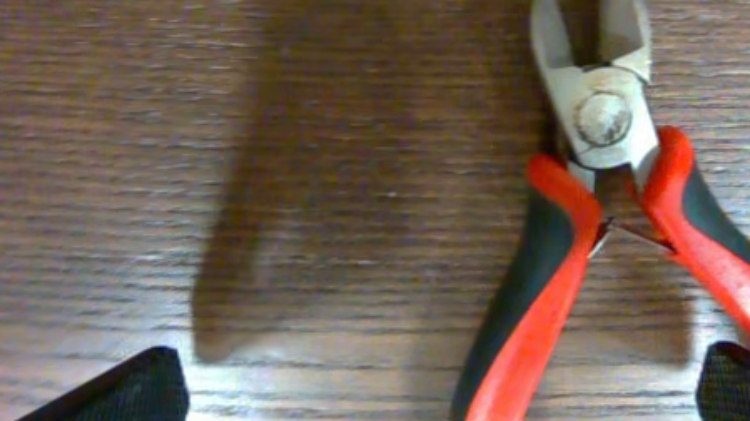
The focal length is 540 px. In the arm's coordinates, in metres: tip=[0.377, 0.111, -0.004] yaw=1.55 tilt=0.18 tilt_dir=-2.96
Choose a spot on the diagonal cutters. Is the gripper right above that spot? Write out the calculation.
Diagonal cutters: pixel (603, 131)
Where the gripper would land: (442, 354)
Gap right in the image ≈ 0.023 m
Gap up in the image ≈ 0.044 m
Image right, in the arm's axes = (cos(yaw), sin(yaw)) = (cos(1.55), sin(1.55)) = (0.021, 1.000)
Image up, in the arm's axes = (-sin(yaw), cos(yaw)) = (-1.000, 0.021)
Move = gap right × image right + gap up × image up = 0.023 × (0.021, 1.000) + 0.044 × (-1.000, 0.021) = (-0.044, 0.024) m
Goal = tip + move = (0.377, 0.111) + (-0.044, 0.024) = (0.333, 0.135) m
Distance to move = √((-0.044)² + 0.024²) = 0.050 m
Lined up (within 0.02 m)? 0.050 ≥ 0.02, so no
